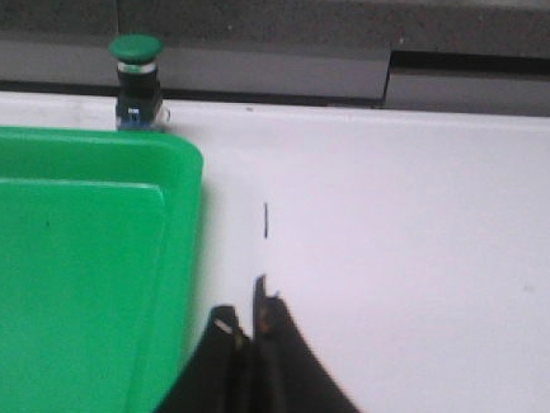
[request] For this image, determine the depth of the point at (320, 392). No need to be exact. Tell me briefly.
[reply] The camera sees the point at (320, 392) at a depth of 0.08 meters.
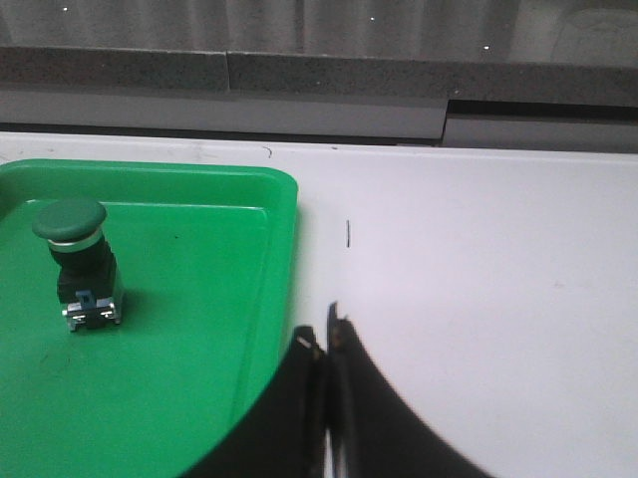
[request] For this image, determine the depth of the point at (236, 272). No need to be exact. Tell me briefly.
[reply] The camera sees the point at (236, 272) at a depth of 0.35 meters.
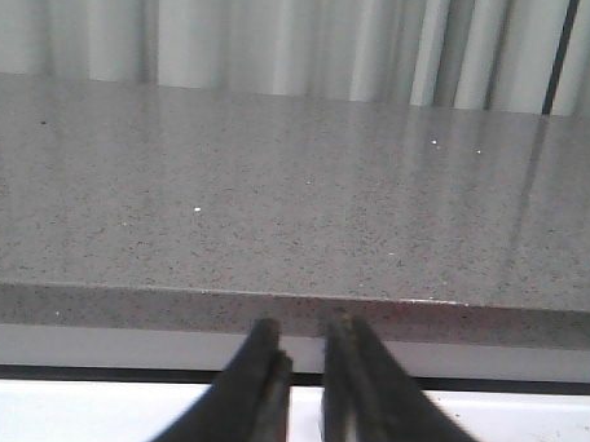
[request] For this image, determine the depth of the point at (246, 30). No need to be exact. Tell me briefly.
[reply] The camera sees the point at (246, 30) at a depth of 1.07 meters.
